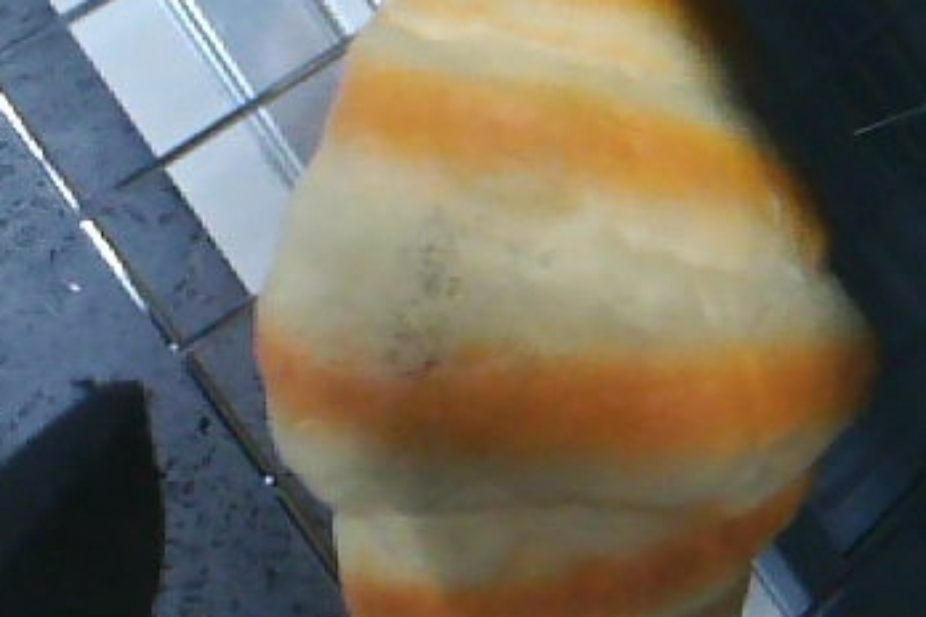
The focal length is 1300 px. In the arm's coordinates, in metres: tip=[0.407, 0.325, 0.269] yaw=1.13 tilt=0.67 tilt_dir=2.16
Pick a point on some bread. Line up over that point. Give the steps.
Bread: at (565, 352)
Where the gripper would land: (467, 457)
Gap right in the picture ≈ 0.009 m
Gap up in the picture ≈ 0.011 m
Picture right, in the arm's axes = (cos(yaw), sin(yaw)) = (cos(1.13), sin(1.13)) = (0.427, 0.904)
Picture up, in the arm's axes = (-sin(yaw), cos(yaw)) = (-0.904, 0.427)
Move = gap right × picture right + gap up × picture up = 0.009 × (0.427, 0.904) + 0.011 × (-0.904, 0.427) = (-0.006, 0.013) m
Goal = tip + move = (0.407, 0.325) + (-0.006, 0.013) = (0.401, 0.338) m
Length of the move = √((-0.006)² + 0.013²) = 0.014 m
Lined up already (within 0.02 m)? 0.014 < 0.02, so yes
